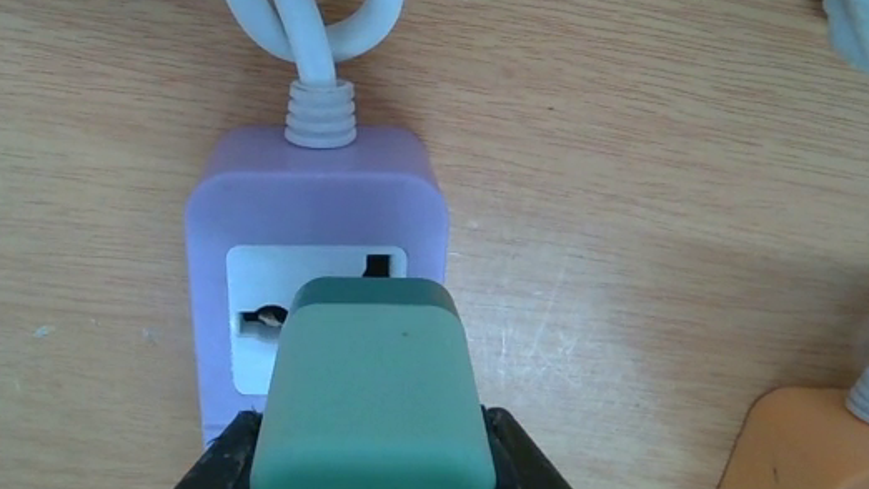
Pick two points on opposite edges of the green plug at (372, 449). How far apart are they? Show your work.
Physical size ≈ 2.6 cm
Endpoints: (257, 449), (488, 449)
Apparent size = 488 − 257 = 231 px
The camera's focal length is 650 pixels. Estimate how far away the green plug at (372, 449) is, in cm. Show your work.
Depth = focal length × physical size / apparent size = 650 × 2.6 / 231 = 7.3 cm
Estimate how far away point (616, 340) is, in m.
0.167
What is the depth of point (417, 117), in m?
0.143
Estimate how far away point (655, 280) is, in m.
0.161
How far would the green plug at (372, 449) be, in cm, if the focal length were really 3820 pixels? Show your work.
Depth = focal length × physical size / apparent size = 3820 × 2.6 / 231 = 43.0 cm
